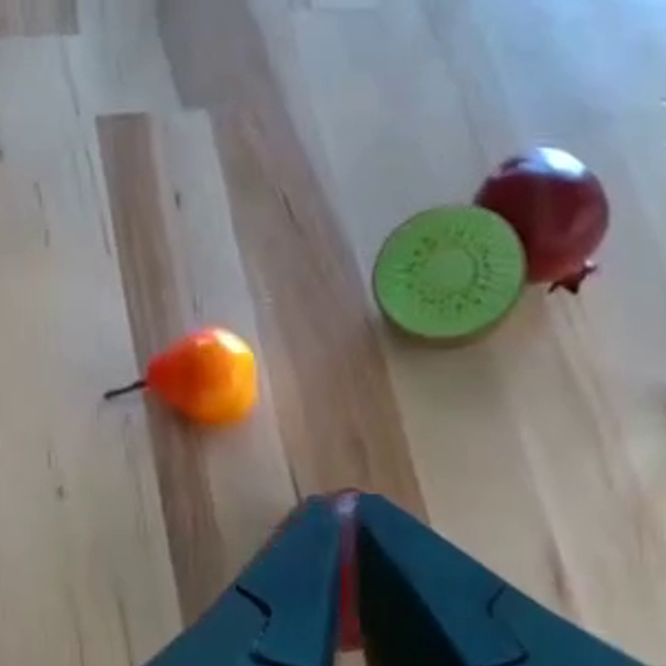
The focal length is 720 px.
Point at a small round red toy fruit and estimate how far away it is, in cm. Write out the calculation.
Pixel: (543, 190)
Endpoints: (522, 239), (600, 185)
Size in pixels = sqrt((600 - 522)^2 + (239 - 185)^2) = 95 px
Physical size: about 3.4 cm
Depth = focal length * physical size / size in pixels = 720 * 3.4 / 95 = 25.8 cm
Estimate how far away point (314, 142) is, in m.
0.288
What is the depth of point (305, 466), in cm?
24.4
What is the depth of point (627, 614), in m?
0.248
